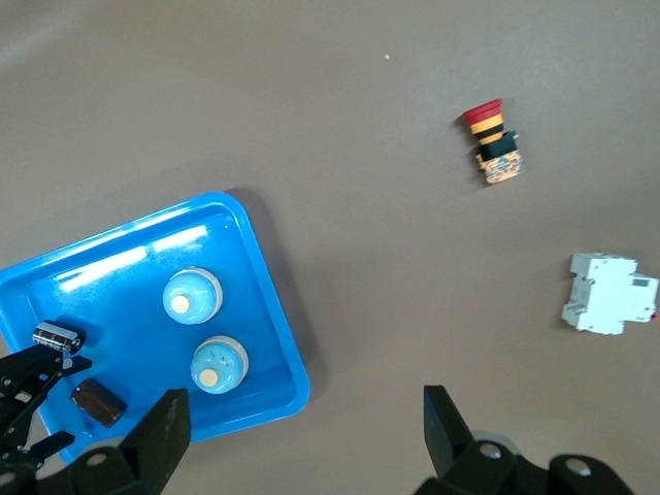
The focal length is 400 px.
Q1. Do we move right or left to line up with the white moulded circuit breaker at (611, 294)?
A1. right

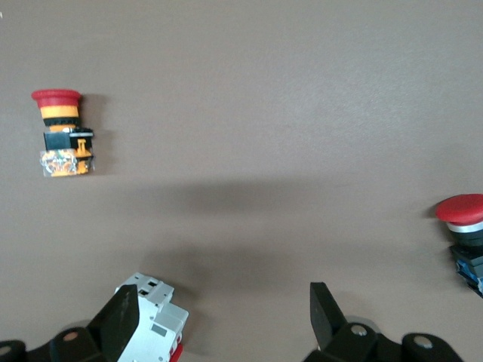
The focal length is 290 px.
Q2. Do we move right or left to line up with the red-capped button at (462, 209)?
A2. right

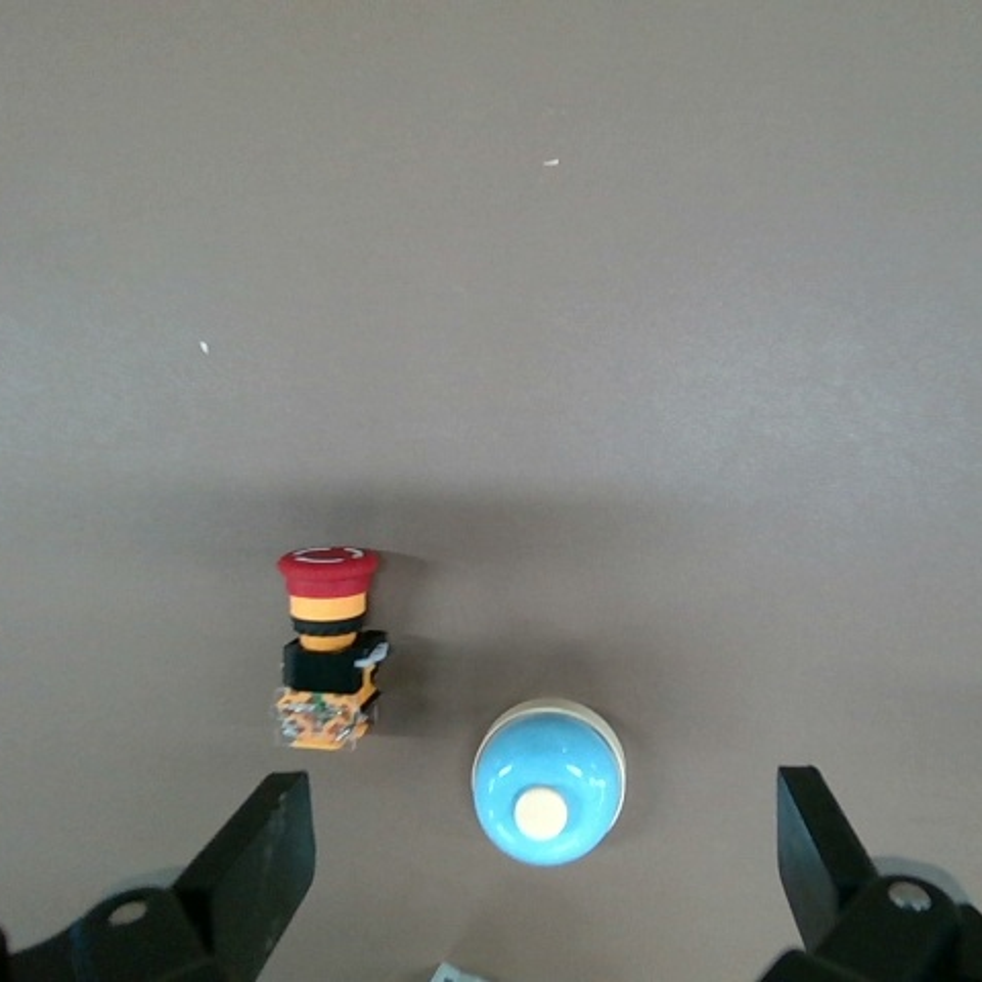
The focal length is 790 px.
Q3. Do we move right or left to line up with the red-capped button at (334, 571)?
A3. left

